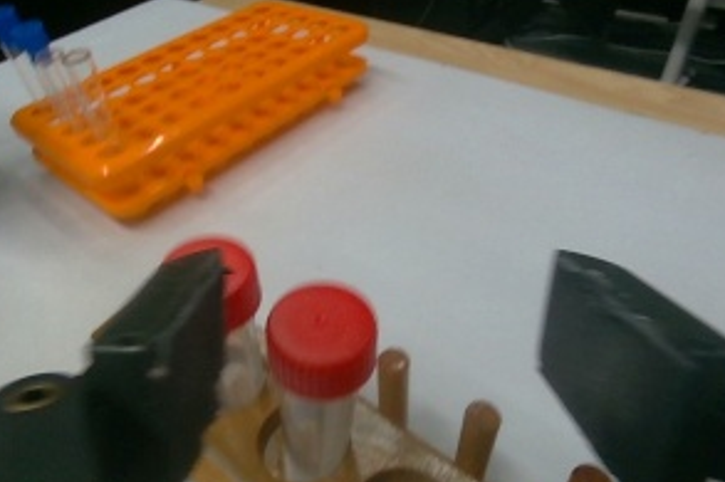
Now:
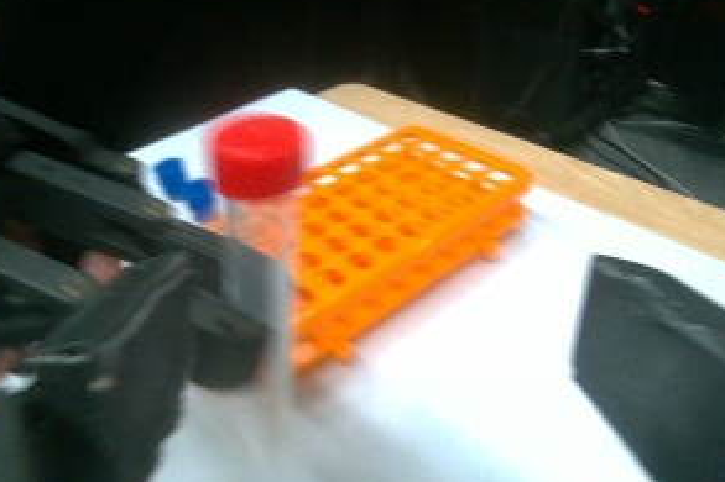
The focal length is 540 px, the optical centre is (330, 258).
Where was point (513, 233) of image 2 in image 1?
[357, 86]
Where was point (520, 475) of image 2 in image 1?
[344, 256]
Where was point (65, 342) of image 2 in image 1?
on the gripper
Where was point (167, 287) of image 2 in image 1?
on the gripper
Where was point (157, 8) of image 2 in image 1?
out of view
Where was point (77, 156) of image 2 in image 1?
moved
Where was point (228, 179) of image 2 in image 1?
moved
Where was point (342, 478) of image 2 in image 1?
hidden
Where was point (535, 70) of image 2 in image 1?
out of view
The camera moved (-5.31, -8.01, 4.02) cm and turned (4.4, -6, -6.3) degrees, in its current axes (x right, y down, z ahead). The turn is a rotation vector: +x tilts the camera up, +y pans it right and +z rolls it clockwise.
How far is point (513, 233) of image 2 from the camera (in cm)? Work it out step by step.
In image 1: (357, 86)
Lens distortion: small
With the camera's turn undone = (357, 86) rotated by (-4.4, 6, 6.3) degrees = (429, 136)
Disparity in y = 136 - 233 = -97 px
Pixels from centre = 136 - 258 = -122 px
Depth = (focal length * move down - pixels from centre * move ahead) / disparity = (540 * (-8.01) - (-122) * 4.02) / (-97) = (-4325.4 - (-490.44)) / (-97) = -3834.96 / (-97) = 39.5 cm
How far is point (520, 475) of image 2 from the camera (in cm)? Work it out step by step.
In image 1: (344, 256)
Lens distortion: small
With the camera's turn undone = (344, 256) rotated by (-4.4, 6, 6.3) degrees = (399, 302)
Disparity in y = 302 - 475 = -173 px
Pixels from centre = 302 - 258 = 44 px
Depth = (focal length * move down - pixels from centre * move ahead) / disparity = (540 * (-8.01) - 44 * 4.02) / (-173) = (-4325.4 - 176.88) / (-173) = -4502.28 / (-173) = 26.0 cm
